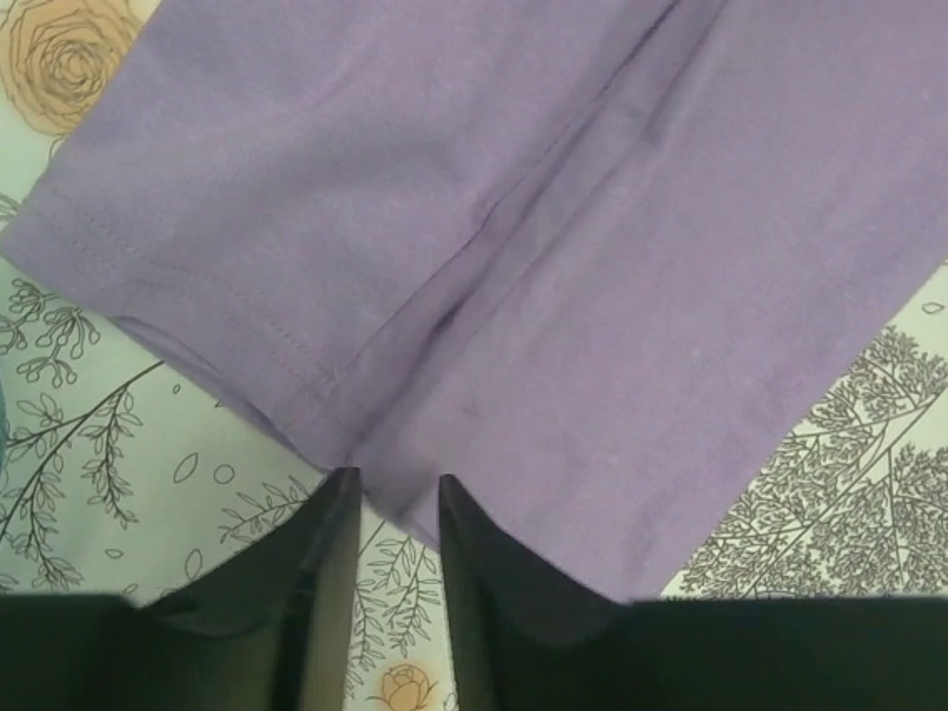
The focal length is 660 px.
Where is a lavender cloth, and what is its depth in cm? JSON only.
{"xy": [553, 251], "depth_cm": 18.4}
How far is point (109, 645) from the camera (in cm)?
3.4
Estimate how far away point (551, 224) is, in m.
0.183
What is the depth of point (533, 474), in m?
0.201
